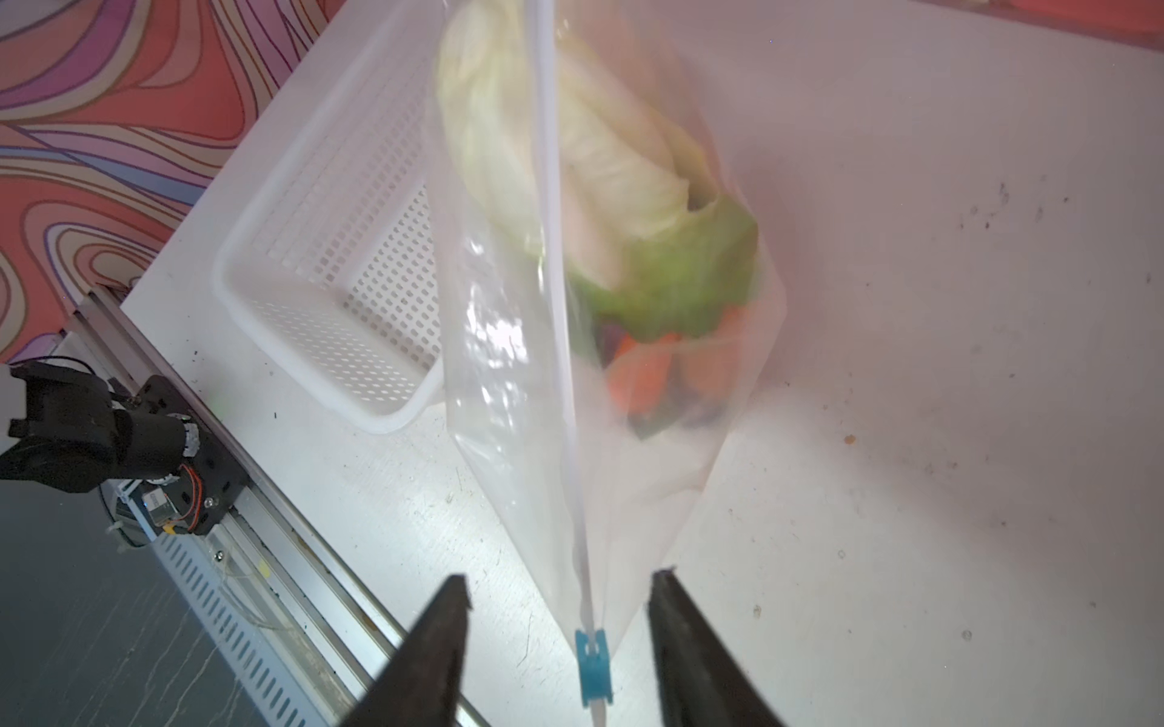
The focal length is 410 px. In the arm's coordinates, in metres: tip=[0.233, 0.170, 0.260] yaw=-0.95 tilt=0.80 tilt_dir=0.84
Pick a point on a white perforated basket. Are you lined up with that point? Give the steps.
White perforated basket: at (325, 271)
Spot straight below the gripper: (623, 526)
Offset right in the picture ≈ -0.296 m
Offset up in the picture ≈ 0.235 m
Picture right, in the arm's axes = (cos(yaw), sin(yaw)) = (cos(-0.95), sin(-0.95)) = (0.582, -0.813)
Picture up, in the arm's axes = (-sin(yaw), cos(yaw)) = (0.813, 0.582)
Move = offset right × picture right + offset up × picture up = -0.296 × (0.582, -0.813) + 0.235 × (0.813, 0.582) = (0.019, 0.377) m
New position = tip + move = (0.233, 0.170) + (0.019, 0.377) = (0.252, 0.547) m
Length of the move = √(0.019² + 0.377²) = 0.377 m
Lined up (within 0.02 m)? 0.377 ≥ 0.02, so no
